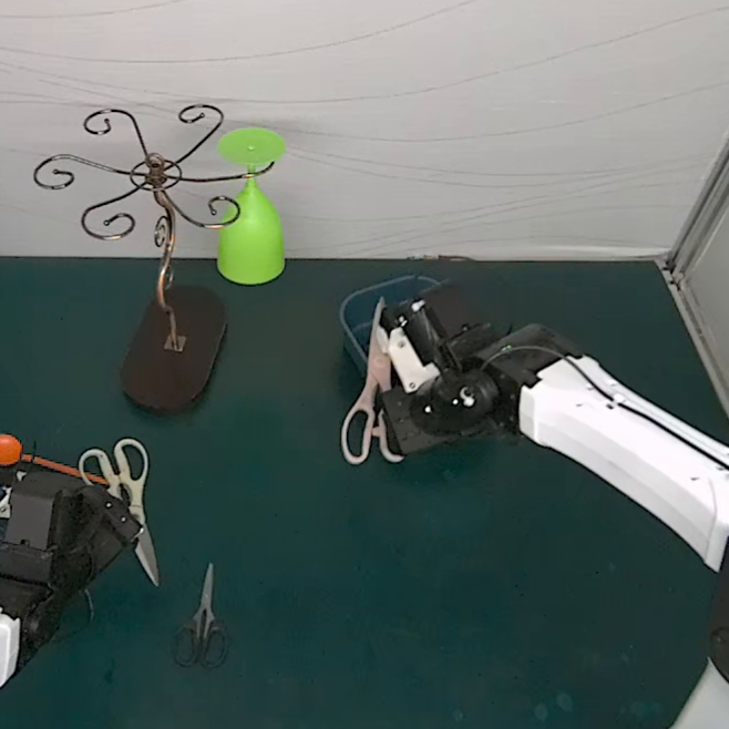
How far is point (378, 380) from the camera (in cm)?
91.4
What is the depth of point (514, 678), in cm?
86.6
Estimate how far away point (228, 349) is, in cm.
114.7
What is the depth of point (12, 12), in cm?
95.5
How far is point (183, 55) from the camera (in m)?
0.994
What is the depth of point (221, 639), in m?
0.868
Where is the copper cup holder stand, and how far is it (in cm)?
(173, 360), 110.8 cm
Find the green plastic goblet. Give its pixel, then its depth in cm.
(252, 233), 94.5 cm
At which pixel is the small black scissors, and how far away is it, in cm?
(199, 638), 87.2 cm
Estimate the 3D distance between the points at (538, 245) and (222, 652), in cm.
76.1
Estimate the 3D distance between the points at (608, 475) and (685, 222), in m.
0.805
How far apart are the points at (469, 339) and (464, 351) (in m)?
0.012
